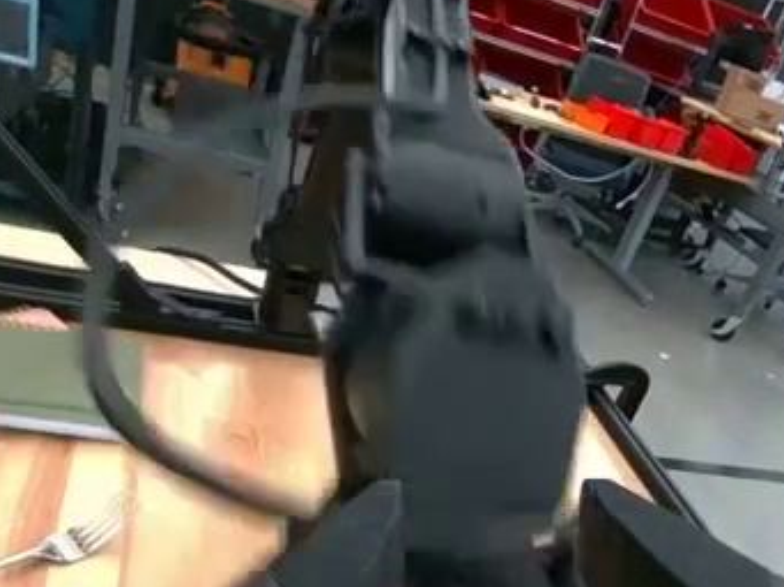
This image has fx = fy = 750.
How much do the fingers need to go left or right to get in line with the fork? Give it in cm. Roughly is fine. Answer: 23 to the left
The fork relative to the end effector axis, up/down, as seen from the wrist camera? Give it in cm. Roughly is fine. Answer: 21 down
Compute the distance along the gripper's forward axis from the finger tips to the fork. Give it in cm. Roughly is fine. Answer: 31
